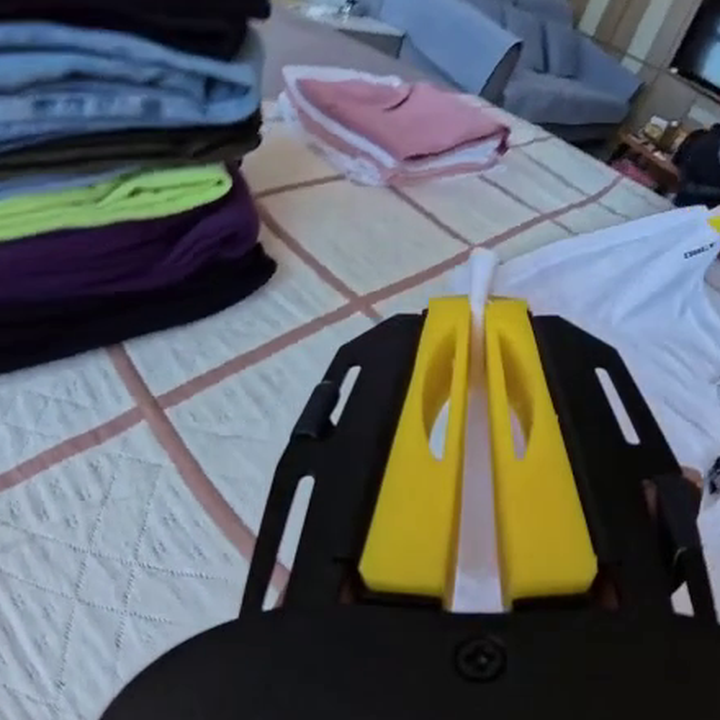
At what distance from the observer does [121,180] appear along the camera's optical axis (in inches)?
11.05

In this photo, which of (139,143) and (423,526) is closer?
(423,526)

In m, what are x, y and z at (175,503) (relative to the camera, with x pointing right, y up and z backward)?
(-0.101, -0.078, -0.239)

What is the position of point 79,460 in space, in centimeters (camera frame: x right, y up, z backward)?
(-16.2, -5.9, -24.1)

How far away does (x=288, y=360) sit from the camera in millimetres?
320

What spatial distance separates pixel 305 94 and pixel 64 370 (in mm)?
451

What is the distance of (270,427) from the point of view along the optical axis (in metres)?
0.282

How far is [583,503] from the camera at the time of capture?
0.069 metres

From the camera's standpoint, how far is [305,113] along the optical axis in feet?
1.811

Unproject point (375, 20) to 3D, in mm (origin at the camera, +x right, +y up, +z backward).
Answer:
(0, 1530, -1743)

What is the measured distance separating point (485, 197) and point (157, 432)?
1.596ft

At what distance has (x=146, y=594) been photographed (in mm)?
203

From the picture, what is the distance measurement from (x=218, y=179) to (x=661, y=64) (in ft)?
12.126

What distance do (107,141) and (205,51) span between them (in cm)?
8.4

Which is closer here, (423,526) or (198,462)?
(423,526)

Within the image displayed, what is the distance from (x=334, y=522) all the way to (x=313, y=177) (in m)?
0.498

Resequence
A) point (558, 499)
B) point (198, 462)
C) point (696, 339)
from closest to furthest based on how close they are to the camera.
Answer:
point (558, 499) → point (198, 462) → point (696, 339)

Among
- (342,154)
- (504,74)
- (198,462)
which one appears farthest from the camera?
(504,74)

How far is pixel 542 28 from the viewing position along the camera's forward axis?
2.184m

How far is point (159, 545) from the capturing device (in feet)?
0.726

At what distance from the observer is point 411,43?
1.690 m

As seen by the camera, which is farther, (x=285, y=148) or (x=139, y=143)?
(x=285, y=148)

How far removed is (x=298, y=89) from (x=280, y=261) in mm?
303
